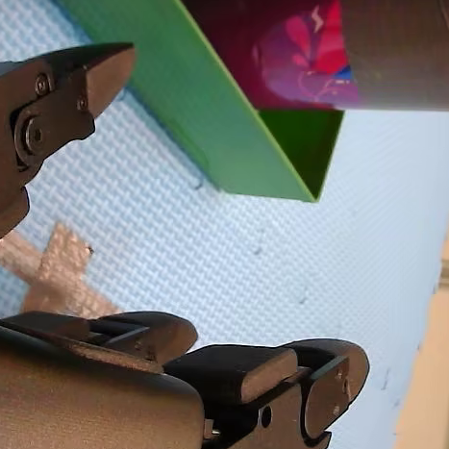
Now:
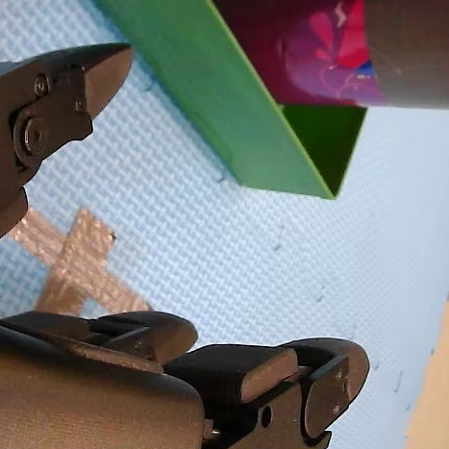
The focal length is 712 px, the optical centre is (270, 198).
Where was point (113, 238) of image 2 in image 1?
[91, 252]
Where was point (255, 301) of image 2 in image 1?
[237, 306]
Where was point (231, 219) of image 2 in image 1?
[210, 226]
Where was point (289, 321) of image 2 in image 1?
[273, 325]
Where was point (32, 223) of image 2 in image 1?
[8, 241]
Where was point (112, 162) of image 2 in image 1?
[87, 175]
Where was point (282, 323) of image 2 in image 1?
[265, 327]
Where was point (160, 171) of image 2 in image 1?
[136, 181]
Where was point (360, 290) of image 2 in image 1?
[344, 290]
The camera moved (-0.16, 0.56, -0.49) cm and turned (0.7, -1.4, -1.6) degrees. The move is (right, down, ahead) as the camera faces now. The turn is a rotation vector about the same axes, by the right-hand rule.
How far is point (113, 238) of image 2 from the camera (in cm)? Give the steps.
Match in image 1: (91, 252)
Lens distortion: too large to triangulate
Estimated depth ≈ 23.4 cm
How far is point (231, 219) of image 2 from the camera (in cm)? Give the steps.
Match in image 1: (210, 226)
Lens distortion: small
With the camera's turn undone = (210, 226) rotated by (-0.7, 1.4, 1.6) degrees = (227, 233)
Parallax in y = 233 - 219 = 14 px
Pixels from centre = 233 - 198 = 35 px
Depth = (focal length · move down - pixels from centre · move ahead) / parallax = (712 · 0.56 - 35 · (-0.49)) / 14 = (398.72 - (-17.15)) / 14 = 415.87 / 14 = 29.7 cm
